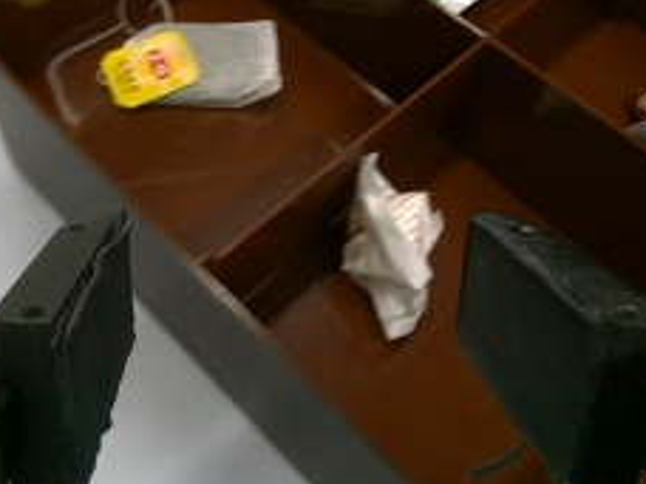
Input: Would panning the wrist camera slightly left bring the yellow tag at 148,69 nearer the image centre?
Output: yes
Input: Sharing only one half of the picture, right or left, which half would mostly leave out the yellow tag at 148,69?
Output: right
